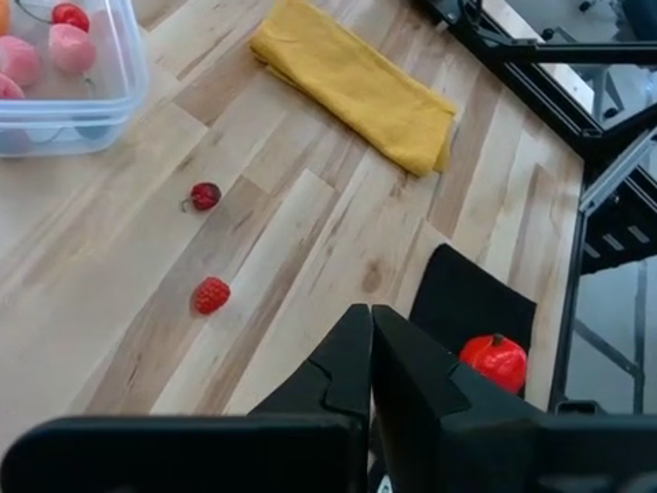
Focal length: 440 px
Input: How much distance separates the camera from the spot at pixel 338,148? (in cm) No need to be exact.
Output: 45 cm
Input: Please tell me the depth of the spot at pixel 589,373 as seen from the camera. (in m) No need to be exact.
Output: 1.91 m
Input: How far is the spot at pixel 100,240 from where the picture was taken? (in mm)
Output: 317 mm
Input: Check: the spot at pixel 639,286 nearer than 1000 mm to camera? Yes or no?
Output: no
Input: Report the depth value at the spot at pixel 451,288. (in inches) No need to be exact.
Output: 18 in
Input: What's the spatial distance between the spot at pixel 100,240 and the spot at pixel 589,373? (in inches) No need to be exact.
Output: 84 in
